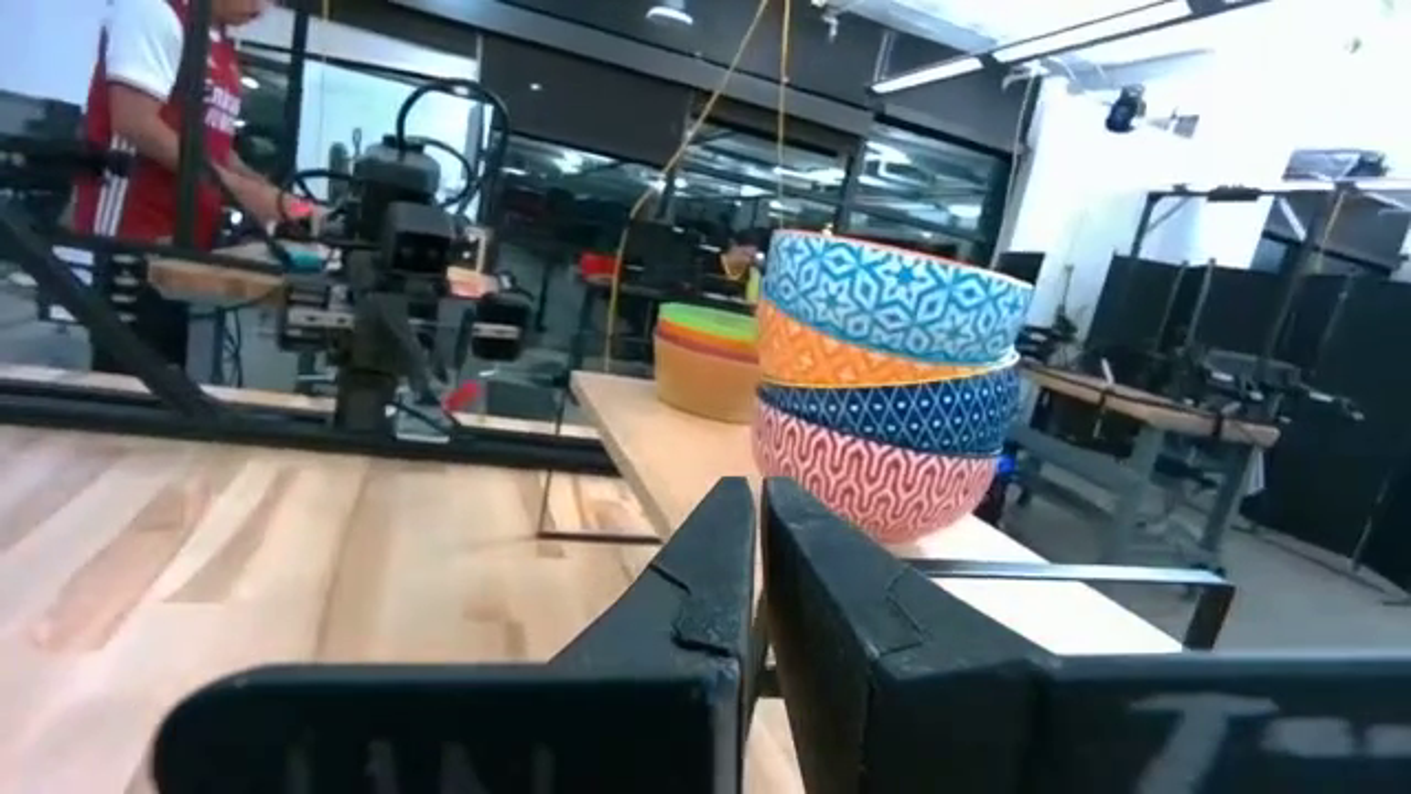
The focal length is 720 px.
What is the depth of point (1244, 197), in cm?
421.8
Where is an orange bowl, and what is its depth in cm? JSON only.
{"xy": [805, 360], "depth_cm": 30.1}
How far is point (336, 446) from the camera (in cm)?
70.1
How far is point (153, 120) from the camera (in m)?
1.641
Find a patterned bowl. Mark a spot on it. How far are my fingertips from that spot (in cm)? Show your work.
Where the fingertips would meet: pixel (770, 519), depth ≈ 10.9 cm
Patterned bowl: pixel (898, 301), depth ≈ 28.0 cm
Ahead = object depth - fingertip depth = 28.0 - 10.9 = 17.1 cm
Right of the fingertips ≈ 6.6 cm
Down from the fingertips ≈ -5.5 cm
Distance = sqrt(ahead^2 + right^2 + down^2) = sqrt(17.1^2 + 6.6^2 + (-5.5)^2) = 19.1 cm
